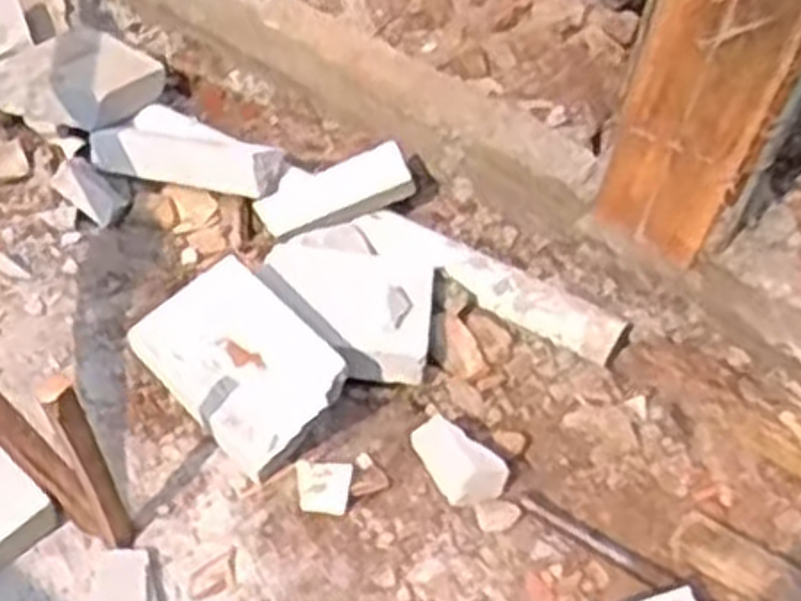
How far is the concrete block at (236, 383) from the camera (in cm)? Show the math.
Edges: (173, 294), (302, 436)
True span ≈ 27.5 cm
Span in pixels = √((302 - 173)² + (436 - 294)²) = 192 px
Focal length ≈ 1180 px
Depth = focal length · true span / span in pixels = 1180 · 27.5 / 192 = 169.0 cm
